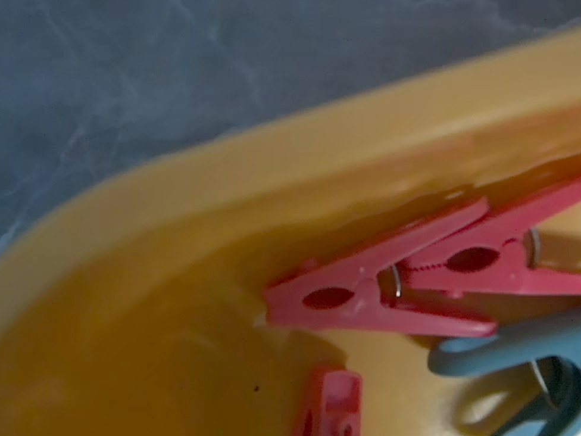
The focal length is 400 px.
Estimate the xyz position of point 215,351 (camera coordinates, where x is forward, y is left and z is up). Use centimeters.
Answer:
(10.7, 2.0, -3.4)

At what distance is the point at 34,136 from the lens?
0.379 ft

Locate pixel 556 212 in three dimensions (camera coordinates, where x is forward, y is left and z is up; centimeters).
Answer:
(8.8, -6.3, 0.1)

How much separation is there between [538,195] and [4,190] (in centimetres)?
13.6

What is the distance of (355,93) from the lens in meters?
0.10

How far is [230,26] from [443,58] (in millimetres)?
54

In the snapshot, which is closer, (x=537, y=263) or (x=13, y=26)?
(x=537, y=263)

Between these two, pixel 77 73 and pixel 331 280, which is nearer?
pixel 331 280

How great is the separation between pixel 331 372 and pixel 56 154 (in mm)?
89

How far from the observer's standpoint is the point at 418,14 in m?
0.10

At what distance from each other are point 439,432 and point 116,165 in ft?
0.36

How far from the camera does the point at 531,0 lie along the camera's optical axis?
99 mm

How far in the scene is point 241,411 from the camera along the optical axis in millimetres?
107

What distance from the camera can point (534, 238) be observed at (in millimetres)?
96

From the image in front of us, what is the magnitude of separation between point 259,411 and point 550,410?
0.255 ft

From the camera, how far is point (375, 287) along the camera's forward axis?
93 mm

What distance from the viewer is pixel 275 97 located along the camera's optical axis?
107 mm

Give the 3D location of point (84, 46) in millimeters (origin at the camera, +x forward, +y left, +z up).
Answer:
(113, 51, 40)

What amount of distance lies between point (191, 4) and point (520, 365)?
122 mm

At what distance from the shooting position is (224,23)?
0.356ft
